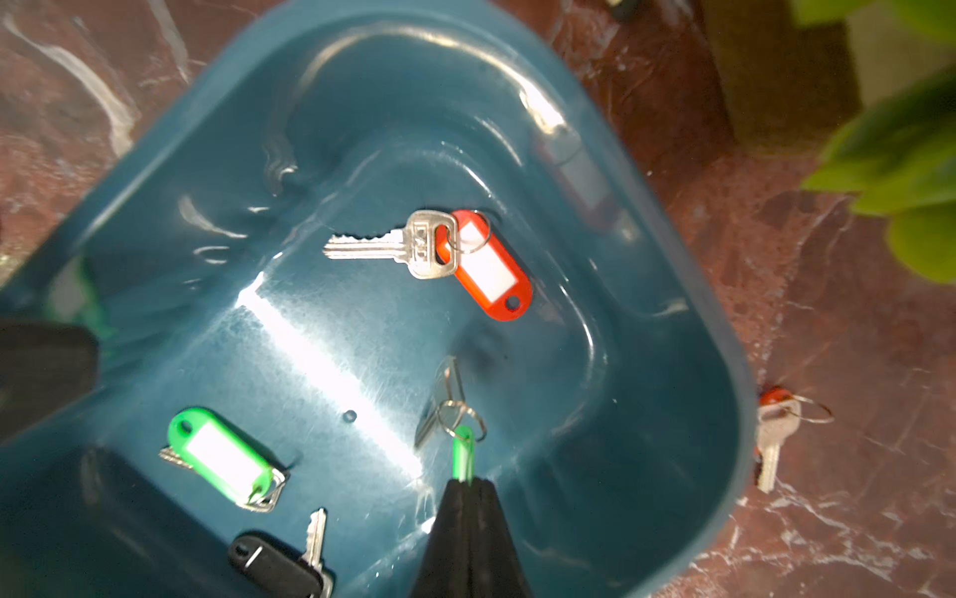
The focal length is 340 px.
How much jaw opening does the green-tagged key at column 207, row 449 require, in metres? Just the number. 0.023
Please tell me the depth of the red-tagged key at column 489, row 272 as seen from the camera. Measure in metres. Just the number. 0.136
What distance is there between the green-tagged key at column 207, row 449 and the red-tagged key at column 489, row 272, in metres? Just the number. 0.140
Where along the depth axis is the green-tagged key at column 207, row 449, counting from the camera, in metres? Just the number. 0.144
